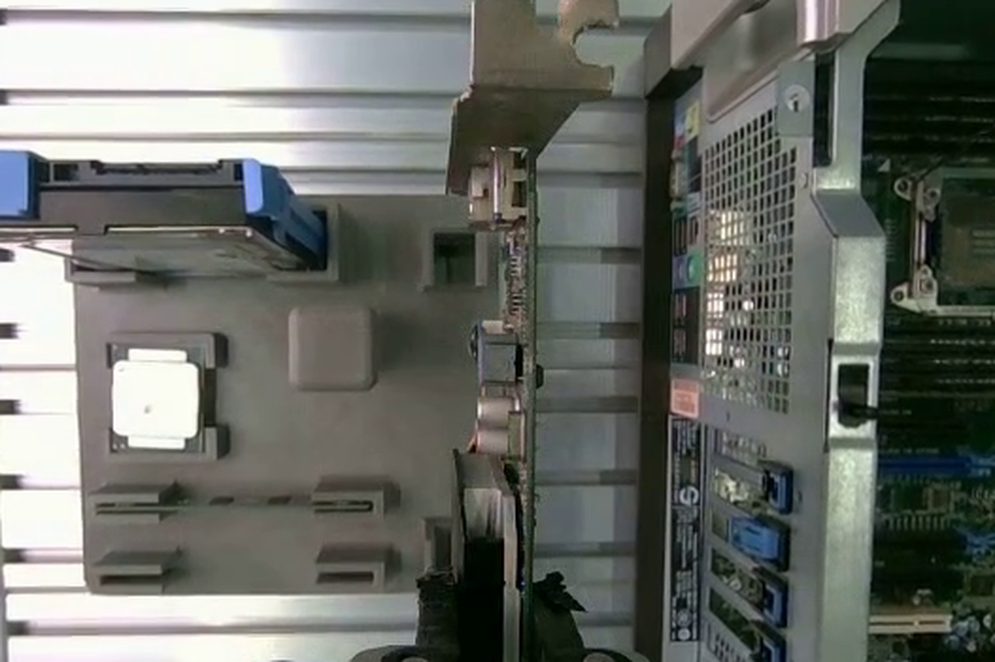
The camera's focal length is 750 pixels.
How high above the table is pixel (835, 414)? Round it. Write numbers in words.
seventeen centimetres
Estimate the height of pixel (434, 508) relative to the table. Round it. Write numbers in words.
zero centimetres
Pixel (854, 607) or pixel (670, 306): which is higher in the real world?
pixel (854, 607)
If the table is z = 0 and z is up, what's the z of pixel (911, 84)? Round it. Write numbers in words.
two centimetres
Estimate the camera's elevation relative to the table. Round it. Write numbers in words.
thirty-nine centimetres
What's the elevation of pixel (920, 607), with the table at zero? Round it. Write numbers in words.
two centimetres
